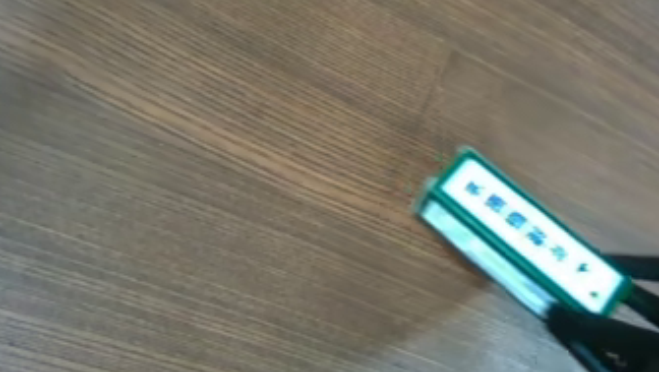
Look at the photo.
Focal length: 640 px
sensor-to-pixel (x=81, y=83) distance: 26.3cm
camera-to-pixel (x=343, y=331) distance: 30.1cm
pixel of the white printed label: (x=524, y=233)
